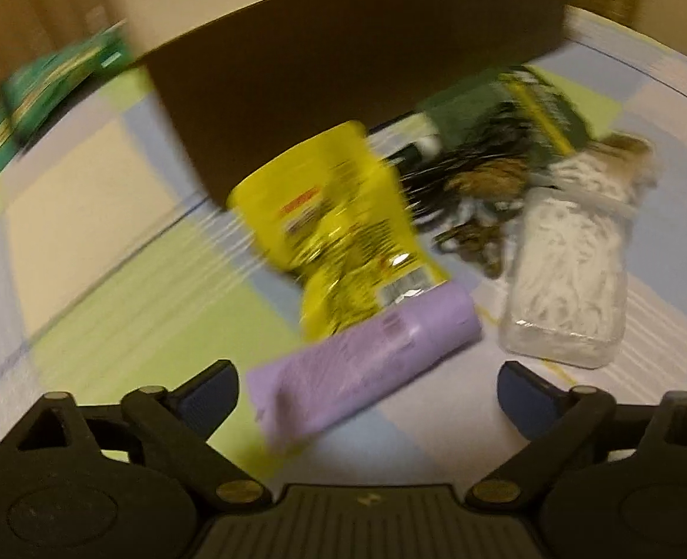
[INFO] depth to the purple tube at (366, 356) (inches): 7
[INFO] the brown box at (354, 60) depth (inches): 9
[INFO] the surface at (506, 213) depth value (inches): 9
[INFO] depth reading for the surface at (270, 305) (inches): 9
[INFO] the surface at (352, 73) distance to camera (inches): 9
